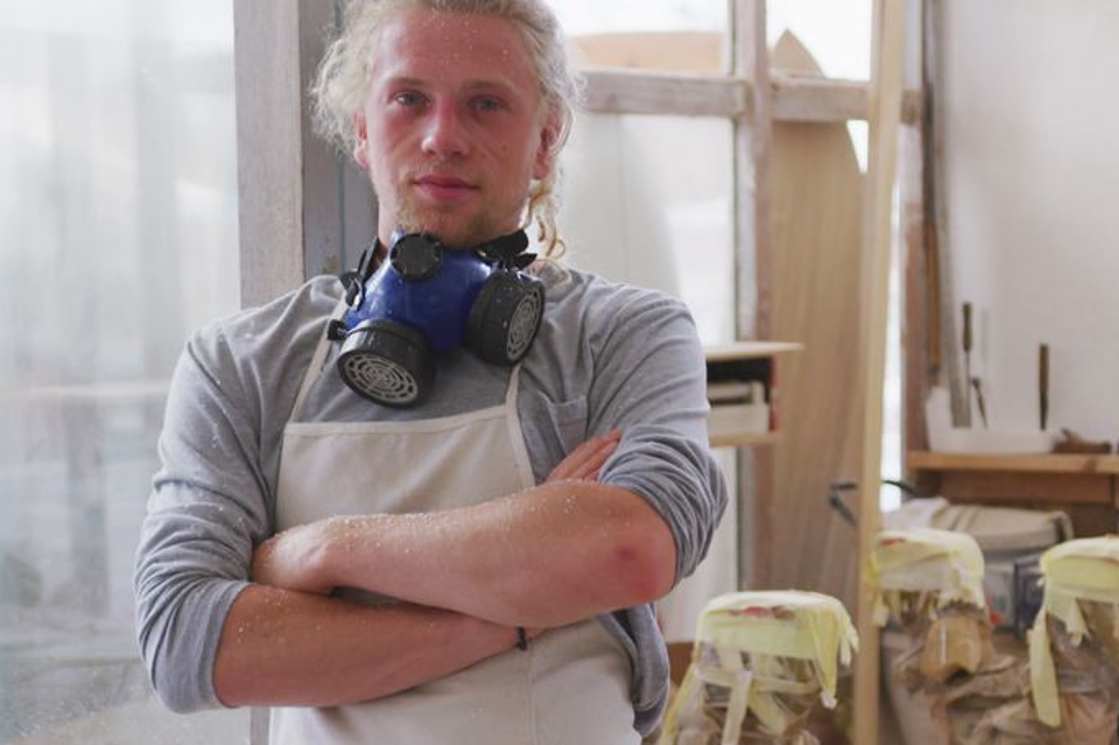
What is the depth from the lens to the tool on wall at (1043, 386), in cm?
521.1
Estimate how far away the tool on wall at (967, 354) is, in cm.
539.1
